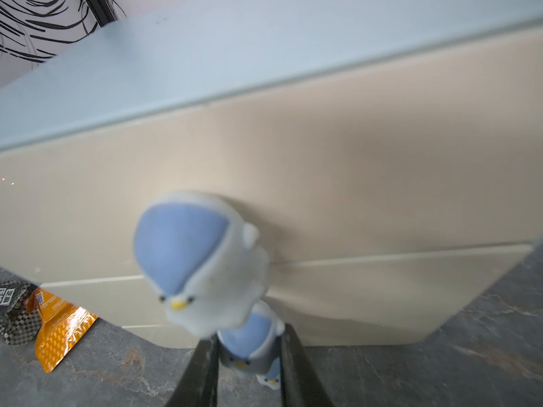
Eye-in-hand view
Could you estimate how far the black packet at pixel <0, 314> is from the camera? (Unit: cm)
18.3 cm.
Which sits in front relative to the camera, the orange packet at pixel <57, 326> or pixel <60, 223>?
Pixel <60, 223>.
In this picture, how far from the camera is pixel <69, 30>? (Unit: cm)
47.6 cm.
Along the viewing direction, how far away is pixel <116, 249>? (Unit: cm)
6.9 cm.
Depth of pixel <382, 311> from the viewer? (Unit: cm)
11.0 cm.
